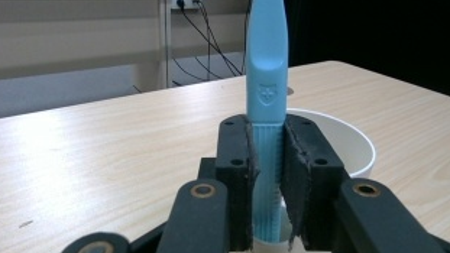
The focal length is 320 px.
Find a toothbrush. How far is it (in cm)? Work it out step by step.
Location: (266, 42)
Endpoints: (248, 93), (285, 93)
Apparent span = 285 − 248 = 37 px
Real span ≈ 1.1 cm
Distance from the camera = focal length × real span ÷ apparent span = 320 × 1.1 ÷ 37 = 9.5 cm
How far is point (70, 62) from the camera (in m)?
1.31
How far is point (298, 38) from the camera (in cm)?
142.2
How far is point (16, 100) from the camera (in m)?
1.71
